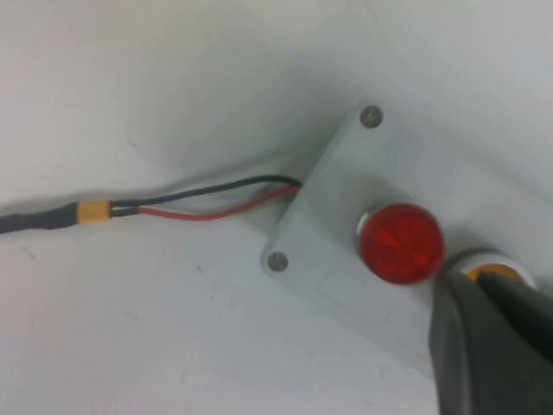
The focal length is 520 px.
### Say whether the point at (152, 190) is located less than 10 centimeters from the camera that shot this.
no

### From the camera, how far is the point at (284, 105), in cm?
24.2 centimeters

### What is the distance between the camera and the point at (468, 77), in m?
0.231 meters

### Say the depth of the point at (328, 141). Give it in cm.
24.3 centimeters

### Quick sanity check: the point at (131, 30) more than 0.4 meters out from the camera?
no

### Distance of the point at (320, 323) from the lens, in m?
0.257 meters

